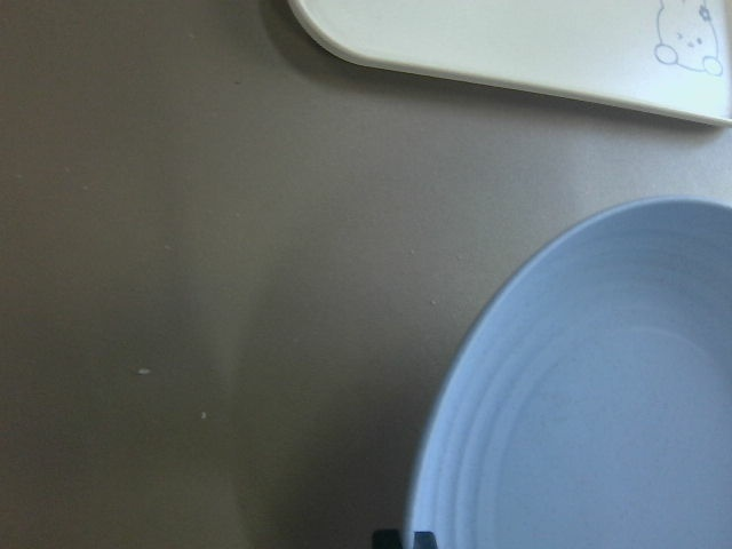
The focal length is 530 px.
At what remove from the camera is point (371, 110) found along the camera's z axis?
0.222 m

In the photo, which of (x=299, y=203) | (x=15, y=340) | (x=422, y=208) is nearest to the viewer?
(x=15, y=340)

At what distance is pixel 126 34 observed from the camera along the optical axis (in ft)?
0.610

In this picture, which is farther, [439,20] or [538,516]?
[439,20]

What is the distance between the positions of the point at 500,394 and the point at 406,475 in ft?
0.179

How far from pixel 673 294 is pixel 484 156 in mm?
97

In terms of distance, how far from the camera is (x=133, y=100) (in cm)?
18.5

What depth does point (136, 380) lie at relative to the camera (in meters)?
0.176

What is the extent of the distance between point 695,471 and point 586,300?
0.093m

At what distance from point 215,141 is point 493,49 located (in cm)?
13.7

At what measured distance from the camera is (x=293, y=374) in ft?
0.647

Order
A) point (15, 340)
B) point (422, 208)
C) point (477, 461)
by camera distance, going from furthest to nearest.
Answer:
1. point (422, 208)
2. point (477, 461)
3. point (15, 340)

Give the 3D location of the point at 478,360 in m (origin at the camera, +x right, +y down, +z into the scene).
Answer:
(0.037, 0.027, 0.175)

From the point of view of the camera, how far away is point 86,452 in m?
0.168

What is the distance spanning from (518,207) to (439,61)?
7.5 centimetres

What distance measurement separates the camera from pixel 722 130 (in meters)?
0.316

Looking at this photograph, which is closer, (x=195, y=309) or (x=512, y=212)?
(x=195, y=309)

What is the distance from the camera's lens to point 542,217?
252 mm

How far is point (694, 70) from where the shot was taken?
30.8 centimetres

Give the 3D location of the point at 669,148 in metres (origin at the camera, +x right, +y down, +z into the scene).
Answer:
(0.168, -0.072, 0.294)

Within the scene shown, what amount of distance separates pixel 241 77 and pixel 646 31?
0.757 feet

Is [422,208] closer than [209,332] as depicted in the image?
No

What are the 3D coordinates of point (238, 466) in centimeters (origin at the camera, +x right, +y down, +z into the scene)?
(-4.5, 6.6, 18.6)
